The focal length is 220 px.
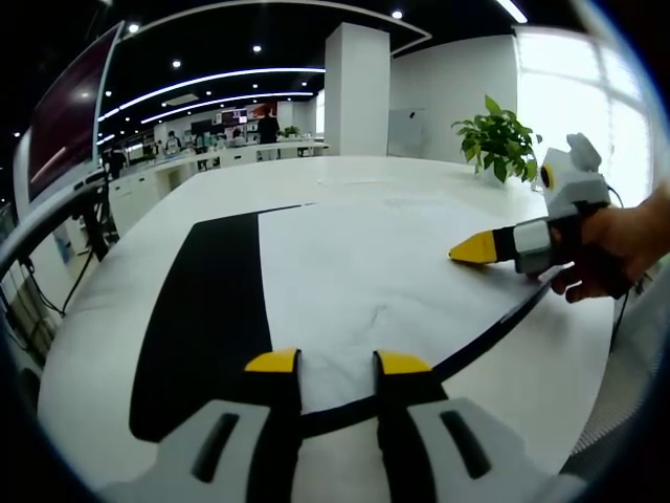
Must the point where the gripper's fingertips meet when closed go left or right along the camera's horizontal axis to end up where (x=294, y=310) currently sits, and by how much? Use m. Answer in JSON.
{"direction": "left", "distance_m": 0.034}

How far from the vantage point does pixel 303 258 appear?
0.213 m

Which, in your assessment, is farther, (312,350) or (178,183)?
(178,183)

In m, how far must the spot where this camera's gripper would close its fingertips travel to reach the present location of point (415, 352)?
0.044

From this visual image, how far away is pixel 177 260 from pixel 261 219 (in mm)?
134

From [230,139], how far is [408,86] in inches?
131.76

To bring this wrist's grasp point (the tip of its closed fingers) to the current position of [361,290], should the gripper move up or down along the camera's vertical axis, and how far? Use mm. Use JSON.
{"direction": "up", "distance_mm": 28}

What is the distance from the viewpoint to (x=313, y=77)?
4.648 meters

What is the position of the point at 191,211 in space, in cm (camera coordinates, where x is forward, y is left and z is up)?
(36.0, 28.7, 7.9)

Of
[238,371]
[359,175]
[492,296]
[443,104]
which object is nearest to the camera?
[238,371]

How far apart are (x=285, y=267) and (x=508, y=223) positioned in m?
0.398

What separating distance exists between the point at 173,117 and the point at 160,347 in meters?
7.598

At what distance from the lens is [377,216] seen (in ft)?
0.980

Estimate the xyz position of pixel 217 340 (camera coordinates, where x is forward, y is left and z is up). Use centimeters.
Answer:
(12.6, 8.2, -6.0)

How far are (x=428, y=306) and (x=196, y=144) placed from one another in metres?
5.815

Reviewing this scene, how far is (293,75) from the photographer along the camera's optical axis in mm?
4472

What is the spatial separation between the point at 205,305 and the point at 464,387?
0.195 meters

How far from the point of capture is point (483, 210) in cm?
38.2

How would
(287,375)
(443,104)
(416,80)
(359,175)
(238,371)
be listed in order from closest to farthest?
1. (287,375)
2. (238,371)
3. (359,175)
4. (443,104)
5. (416,80)

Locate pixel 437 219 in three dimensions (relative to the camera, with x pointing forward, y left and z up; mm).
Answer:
(293, -143, 46)

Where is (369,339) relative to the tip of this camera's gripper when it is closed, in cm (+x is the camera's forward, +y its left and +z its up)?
(1.5, -1.6, 0.4)

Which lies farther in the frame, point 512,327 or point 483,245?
point 483,245

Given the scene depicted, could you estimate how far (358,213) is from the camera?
310 mm

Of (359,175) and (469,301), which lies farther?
(359,175)

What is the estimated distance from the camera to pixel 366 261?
205 millimetres

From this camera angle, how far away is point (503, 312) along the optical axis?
0.437 ft

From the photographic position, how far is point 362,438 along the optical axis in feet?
0.255
